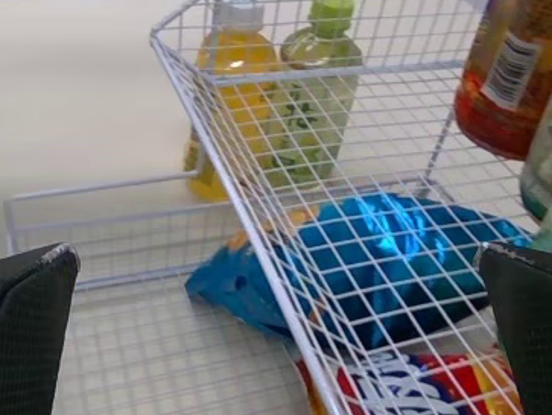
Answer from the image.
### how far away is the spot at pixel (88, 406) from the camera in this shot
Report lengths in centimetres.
30.8 centimetres

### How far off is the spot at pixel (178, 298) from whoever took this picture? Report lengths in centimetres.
37.2 centimetres

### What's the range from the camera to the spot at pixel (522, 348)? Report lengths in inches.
3.6 inches

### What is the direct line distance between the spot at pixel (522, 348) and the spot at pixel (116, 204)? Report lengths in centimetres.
36.7 centimetres

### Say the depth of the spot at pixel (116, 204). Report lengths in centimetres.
42.5 centimetres

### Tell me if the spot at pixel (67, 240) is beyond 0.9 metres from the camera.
no

